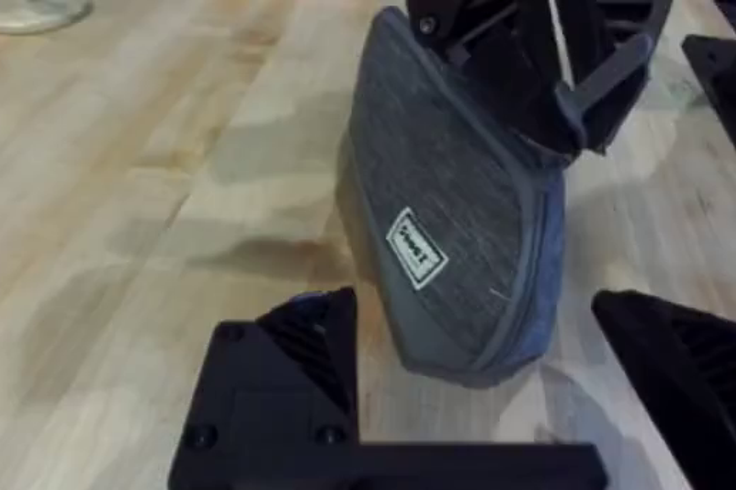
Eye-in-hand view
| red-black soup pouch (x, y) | not found |
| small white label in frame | true |
